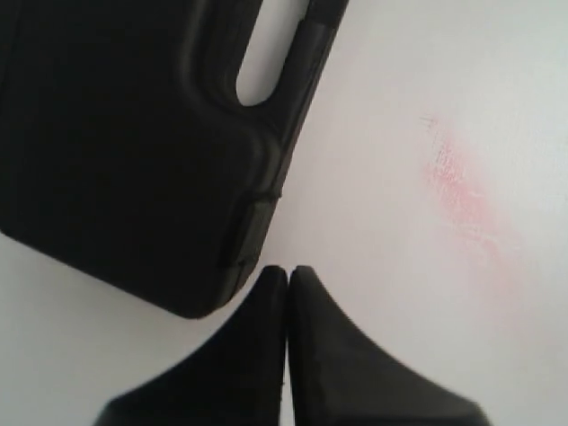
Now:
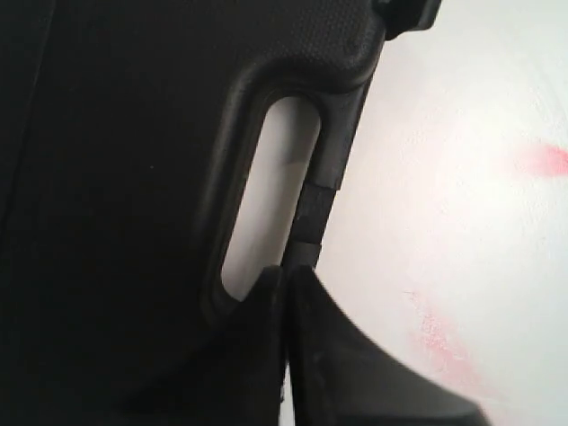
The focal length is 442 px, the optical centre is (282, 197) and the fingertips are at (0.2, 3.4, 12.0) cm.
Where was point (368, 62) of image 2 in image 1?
out of view
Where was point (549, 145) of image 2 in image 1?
out of view
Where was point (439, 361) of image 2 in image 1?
[451, 196]
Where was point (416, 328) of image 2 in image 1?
[430, 159]
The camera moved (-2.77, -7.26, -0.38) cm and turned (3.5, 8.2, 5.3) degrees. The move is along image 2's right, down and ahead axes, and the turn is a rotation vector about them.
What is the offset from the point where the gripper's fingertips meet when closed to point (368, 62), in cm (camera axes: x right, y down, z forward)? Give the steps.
In image 1: out of view, so can't triangulate
Depth by eye ≈ 15.7 cm
Right of the camera = (x - centre x) × depth / focal length = (368 - 282) × 15.7 / 442 = 3.1 cm
Down from the camera = (y - centre y) × depth / focal length = (62 - 197) × 15.7 / 442 = -4.8 cm
Offset = (right, down, depth) - fingertips = (3.1, -4.8, 15.7) - (0.2, 3.4, 12.0) = (2.9, -8.2, 3.7) cm
If I closed now, would that point be between the fingertips? no
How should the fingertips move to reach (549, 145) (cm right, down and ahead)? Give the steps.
In image 1: out of view, so can't triangulate
Depth by eye ≈ 20.6 cm
Right of the camera = (x - centre x) × depth / focal length = (549 - 282) × 20.6 / 442 = 12.4 cm
Down from the camera = (y - centre y) × depth / focal length = (145 - 197) × 20.6 / 442 = -2.4 cm
Offset = (right, down, depth) - fingertips = (12.4, -2.4, 20.6) - (0.2, 3.4, 12.0) = (12.2, -5.8, 8.6) cm
If I closed now, would that point be between the fingertips? no
